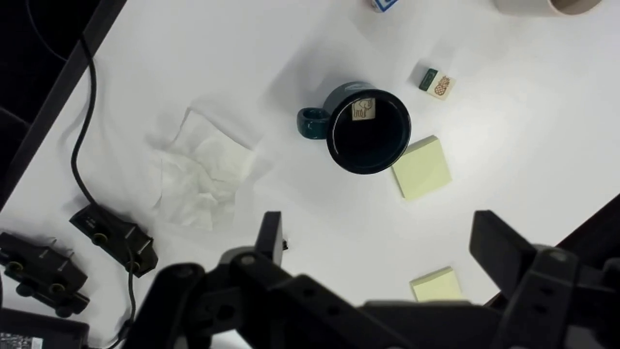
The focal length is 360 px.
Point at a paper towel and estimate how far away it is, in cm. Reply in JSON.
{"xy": [201, 175], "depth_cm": 52.5}
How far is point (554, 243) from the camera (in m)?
0.645
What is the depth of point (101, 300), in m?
0.603
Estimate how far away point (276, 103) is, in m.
0.490
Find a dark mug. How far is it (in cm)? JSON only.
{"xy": [371, 131], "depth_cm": 47.3}
